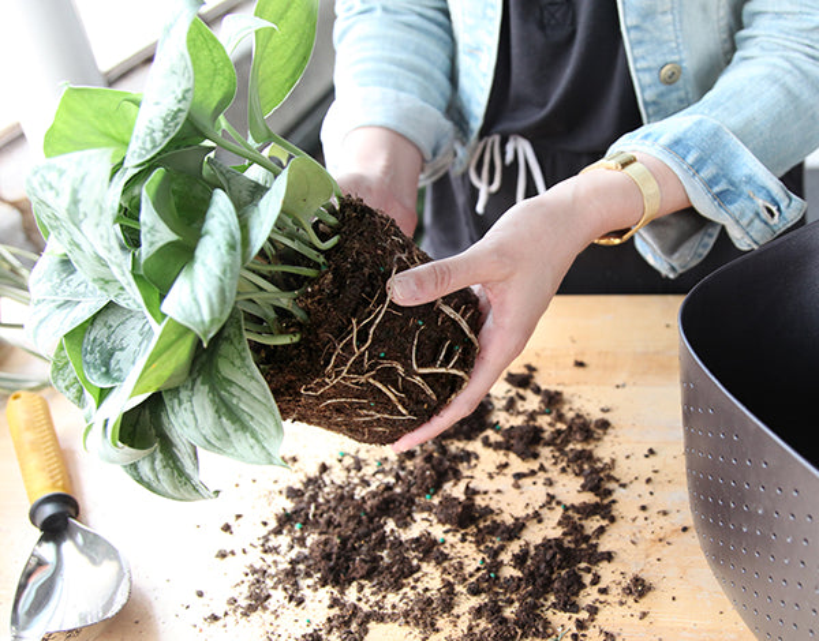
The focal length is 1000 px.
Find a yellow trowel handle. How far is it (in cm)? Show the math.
Position in the image: (40, 460)
Endpoints: (21, 392), (58, 527)
Size in pixels = sqrt((58 - 21)^2 + (527 - 392)^2) = 140 px
Physical size ≈ 9.9 cm
Distance = focal length * physical size / size in pixels = 1000 * 9.9 / 140 = 70.7 cm
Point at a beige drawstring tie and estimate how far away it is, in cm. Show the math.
Position in the image: (497, 169)
Endpoints: (470, 180), (535, 156)
Size in pixels = sqrt((535 - 470)^2 + (180 - 156)^2) = 69 px
Physical size ≈ 5.8 cm
Distance = focal length * physical size / size in pixels = 1000 * 5.8 / 69 = 84.1 cm
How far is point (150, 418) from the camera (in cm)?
52.4
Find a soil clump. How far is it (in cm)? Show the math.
Position in the image: (370, 340)
Endpoints: (356, 438), (389, 220)
Size in pixels = sqrt((389 - 356)^2 + (438 - 220)^2) = 220 px
Physical size ≈ 12.6 cm
Distance = focal length * physical size / size in pixels = 1000 * 12.6 / 220 = 57.3 cm
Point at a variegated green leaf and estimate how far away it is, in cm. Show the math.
Position in the image: (228, 401)
Endpoints: (213, 338), (247, 461)
Size in pixels = sqrt((247 - 213)^2 + (461 - 338)^2) = 128 px
Physical size ≈ 6.1 cm
Distance = focal length * physical size / size in pixels = 1000 * 6.1 / 128 = 47.7 cm
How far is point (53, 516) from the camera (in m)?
0.661
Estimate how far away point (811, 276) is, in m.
0.567
